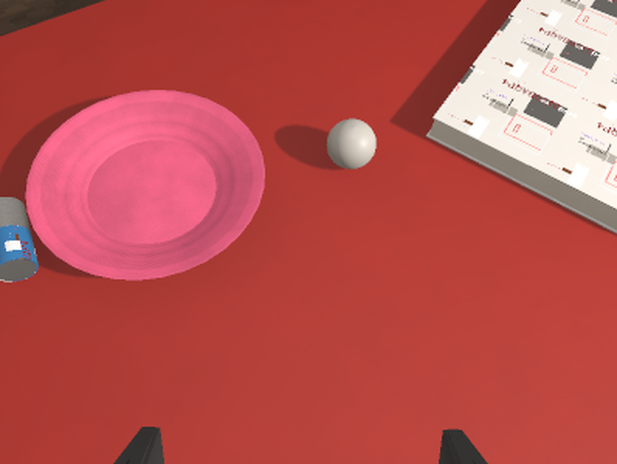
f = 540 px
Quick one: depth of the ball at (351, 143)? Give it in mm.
Roughly 376mm.

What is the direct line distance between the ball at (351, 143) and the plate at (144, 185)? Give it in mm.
Roughly 149mm.

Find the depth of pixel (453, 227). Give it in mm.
Roughly 383mm.

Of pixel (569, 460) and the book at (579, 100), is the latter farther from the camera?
Yes.

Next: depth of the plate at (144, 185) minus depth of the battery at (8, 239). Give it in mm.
Roughly 53mm.

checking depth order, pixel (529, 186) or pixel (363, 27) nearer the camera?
Pixel (529, 186).

